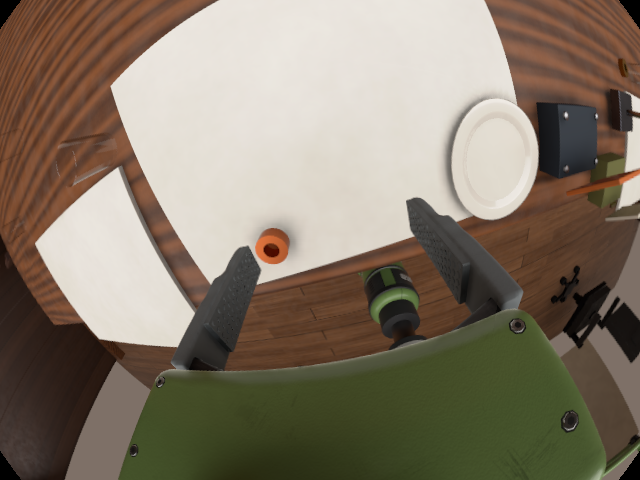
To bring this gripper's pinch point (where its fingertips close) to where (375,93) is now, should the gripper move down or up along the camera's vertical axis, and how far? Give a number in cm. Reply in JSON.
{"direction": "up", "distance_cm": 16.5}

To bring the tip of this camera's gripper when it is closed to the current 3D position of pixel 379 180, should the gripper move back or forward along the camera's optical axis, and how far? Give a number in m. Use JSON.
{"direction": "forward", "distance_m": 0.126}

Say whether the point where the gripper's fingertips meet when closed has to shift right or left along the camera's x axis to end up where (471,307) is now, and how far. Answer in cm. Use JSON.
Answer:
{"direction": "right", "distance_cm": 5.5}

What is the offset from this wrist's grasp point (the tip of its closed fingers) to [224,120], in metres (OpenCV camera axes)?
(-0.120, -0.142, 0.088)

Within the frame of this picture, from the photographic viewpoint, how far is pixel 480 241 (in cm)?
119.8

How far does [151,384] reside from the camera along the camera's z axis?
97.55 inches

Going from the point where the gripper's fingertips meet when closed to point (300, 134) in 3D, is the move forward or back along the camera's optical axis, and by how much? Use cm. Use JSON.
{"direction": "forward", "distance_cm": 10.0}

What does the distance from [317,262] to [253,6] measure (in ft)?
1.171

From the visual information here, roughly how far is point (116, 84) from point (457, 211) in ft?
1.776

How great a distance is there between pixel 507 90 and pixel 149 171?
0.523 metres

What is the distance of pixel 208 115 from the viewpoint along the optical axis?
23.0 cm

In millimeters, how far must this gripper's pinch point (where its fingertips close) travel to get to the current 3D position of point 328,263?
190

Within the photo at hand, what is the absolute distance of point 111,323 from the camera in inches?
17.73

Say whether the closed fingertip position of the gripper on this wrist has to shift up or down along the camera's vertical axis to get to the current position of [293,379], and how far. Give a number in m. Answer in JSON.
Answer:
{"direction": "down", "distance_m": 0.031}

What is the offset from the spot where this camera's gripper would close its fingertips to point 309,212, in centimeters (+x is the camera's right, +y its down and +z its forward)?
(-1.9, -3.4, 14.8)

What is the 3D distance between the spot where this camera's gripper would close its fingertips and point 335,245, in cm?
17.2

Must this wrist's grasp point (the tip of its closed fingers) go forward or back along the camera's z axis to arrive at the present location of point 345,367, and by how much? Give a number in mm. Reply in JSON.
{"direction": "back", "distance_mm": 103}

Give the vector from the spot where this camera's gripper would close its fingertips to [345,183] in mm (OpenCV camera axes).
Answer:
(26, -68, 129)

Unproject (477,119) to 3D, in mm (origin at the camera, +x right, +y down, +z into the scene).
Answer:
(199, -152, 216)

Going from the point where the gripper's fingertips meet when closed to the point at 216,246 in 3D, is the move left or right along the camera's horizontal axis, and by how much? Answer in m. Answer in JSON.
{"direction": "left", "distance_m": 0.159}
